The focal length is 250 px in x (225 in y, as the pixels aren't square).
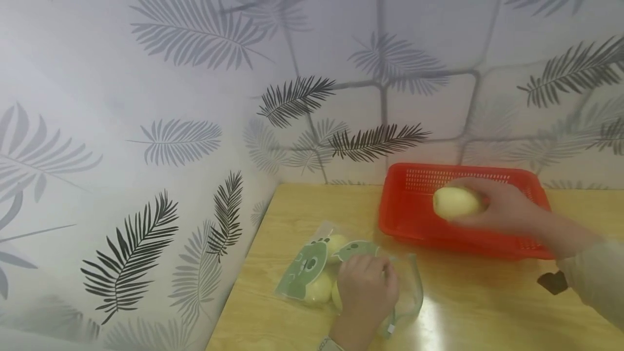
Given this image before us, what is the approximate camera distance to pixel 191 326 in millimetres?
552

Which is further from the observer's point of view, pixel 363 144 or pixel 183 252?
pixel 363 144

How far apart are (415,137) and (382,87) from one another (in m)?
0.184

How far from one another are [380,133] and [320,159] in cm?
21.0

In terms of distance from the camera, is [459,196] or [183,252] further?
[183,252]

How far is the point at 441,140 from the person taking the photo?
67.2cm

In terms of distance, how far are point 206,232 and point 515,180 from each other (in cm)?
75.6

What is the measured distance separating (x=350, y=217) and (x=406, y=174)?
219 millimetres

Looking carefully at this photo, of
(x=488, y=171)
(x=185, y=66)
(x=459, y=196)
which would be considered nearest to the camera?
(x=459, y=196)

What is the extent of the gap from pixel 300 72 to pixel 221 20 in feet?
0.641

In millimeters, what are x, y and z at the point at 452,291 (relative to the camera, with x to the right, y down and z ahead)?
(315, 286, 562)

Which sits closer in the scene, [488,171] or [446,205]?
[446,205]

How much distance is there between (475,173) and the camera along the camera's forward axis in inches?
27.14

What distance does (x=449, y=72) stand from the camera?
0.520 metres

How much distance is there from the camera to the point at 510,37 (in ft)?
1.490

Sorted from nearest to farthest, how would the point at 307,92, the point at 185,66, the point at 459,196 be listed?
the point at 459,196
the point at 185,66
the point at 307,92

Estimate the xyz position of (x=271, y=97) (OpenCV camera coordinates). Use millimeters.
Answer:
(-100, -223, 647)

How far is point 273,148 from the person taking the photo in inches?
31.59

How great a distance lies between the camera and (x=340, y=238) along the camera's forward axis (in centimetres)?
64.8

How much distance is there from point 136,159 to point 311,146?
453mm

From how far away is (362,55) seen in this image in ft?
1.716

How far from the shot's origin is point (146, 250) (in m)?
0.432

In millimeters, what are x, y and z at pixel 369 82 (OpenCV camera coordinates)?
(131, -233, 568)
